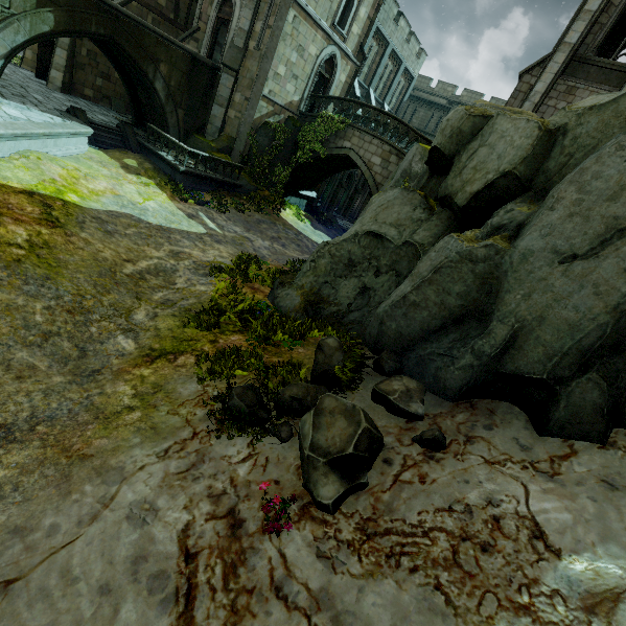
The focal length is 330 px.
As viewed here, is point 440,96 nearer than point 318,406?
No

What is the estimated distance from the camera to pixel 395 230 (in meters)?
8.36

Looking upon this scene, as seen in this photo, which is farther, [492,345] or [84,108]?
[84,108]

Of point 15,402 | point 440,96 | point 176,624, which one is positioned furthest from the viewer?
point 440,96

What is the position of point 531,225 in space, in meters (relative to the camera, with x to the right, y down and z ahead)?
(3.26, -1.32, 5.03)

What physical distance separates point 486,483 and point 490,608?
121 centimetres

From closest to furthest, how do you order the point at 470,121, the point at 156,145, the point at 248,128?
the point at 470,121
the point at 156,145
the point at 248,128

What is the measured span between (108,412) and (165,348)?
196cm

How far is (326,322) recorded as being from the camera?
27.2ft

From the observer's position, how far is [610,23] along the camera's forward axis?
15.1 meters

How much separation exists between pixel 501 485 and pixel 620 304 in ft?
8.17

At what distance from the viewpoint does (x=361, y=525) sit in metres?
3.73

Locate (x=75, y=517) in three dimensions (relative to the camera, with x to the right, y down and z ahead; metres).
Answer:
(-2.63, 2.26, 3.71)

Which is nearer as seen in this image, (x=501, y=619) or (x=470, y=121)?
(x=501, y=619)

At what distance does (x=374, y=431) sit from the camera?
13.9ft

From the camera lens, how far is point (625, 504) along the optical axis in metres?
3.62

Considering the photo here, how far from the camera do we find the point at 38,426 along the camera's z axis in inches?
181

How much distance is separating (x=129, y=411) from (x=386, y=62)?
1339 inches

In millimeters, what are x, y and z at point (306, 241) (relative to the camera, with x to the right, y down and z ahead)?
(-382, -4126, 19197)

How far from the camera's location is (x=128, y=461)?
14.3 ft

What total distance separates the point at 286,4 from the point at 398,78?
17.9m

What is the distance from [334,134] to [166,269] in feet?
48.7

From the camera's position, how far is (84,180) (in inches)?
476
